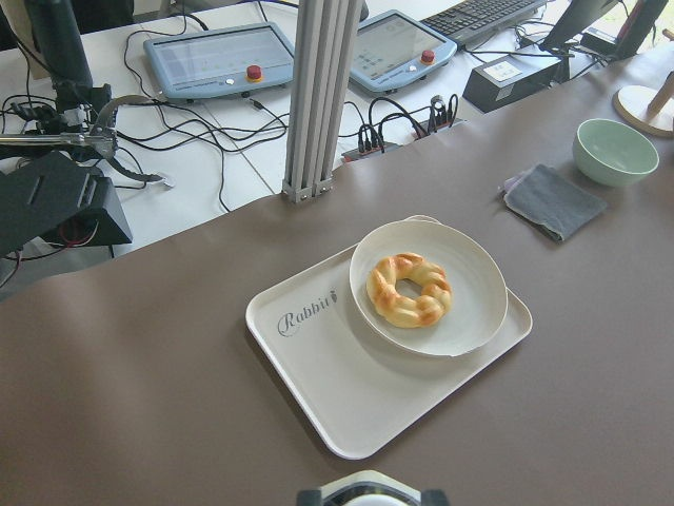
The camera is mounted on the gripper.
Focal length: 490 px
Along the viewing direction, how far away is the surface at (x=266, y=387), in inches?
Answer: 20.7 inches.
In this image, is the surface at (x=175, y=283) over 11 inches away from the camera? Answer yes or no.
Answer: Yes.
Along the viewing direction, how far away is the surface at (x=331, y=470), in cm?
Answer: 48.3 centimeters.
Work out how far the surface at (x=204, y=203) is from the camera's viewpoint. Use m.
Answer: 0.812 meters.
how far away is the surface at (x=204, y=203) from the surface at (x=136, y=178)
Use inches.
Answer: 4.7 inches.
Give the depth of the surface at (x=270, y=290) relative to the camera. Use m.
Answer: 0.586 meters.
